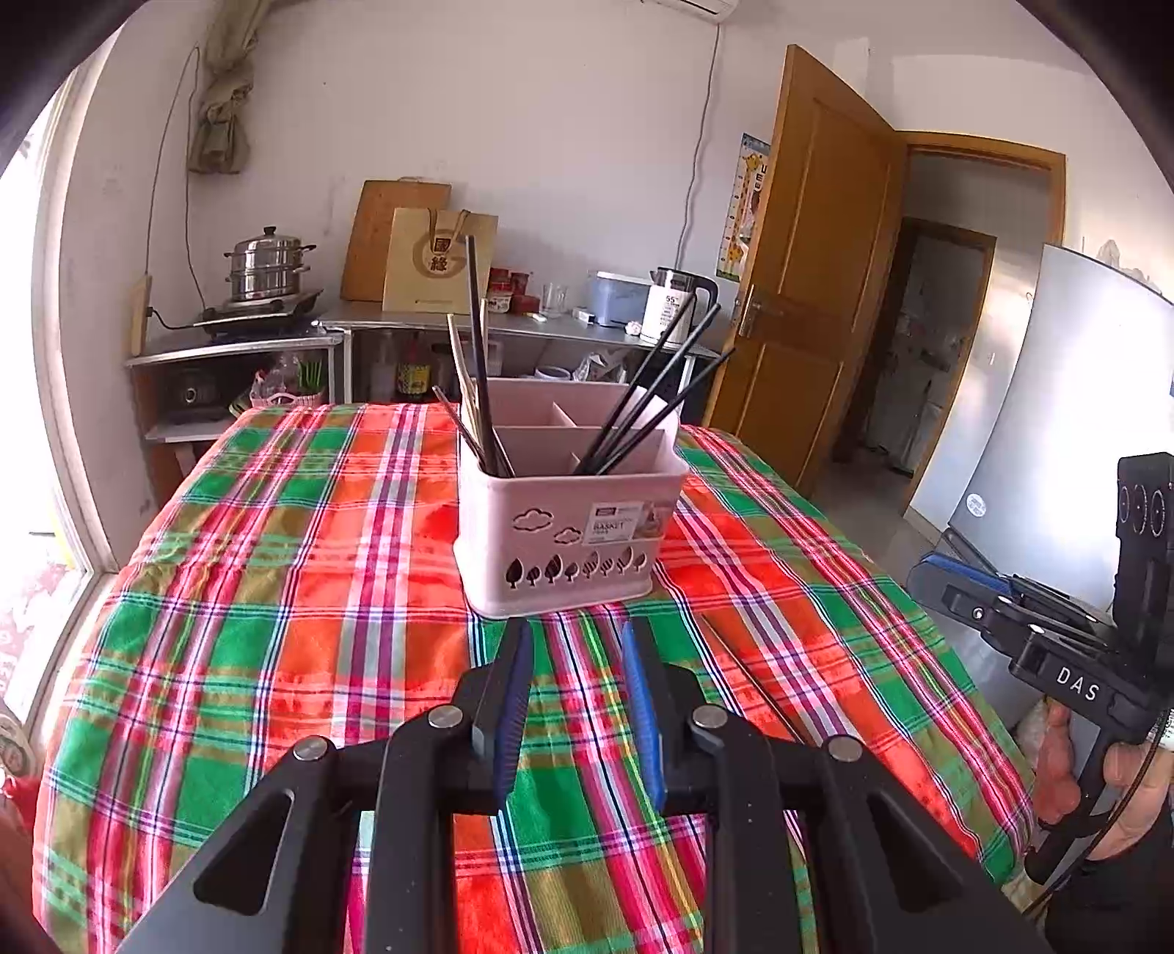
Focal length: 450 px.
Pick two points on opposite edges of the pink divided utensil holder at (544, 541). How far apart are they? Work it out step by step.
Real size ≈ 17.2 cm
Edges: (566, 608), (576, 382)
Size in pixels = √((576 - 566)² + (608 - 382)²) = 226 px
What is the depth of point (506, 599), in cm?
30.8
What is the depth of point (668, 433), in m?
0.329
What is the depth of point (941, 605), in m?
0.148
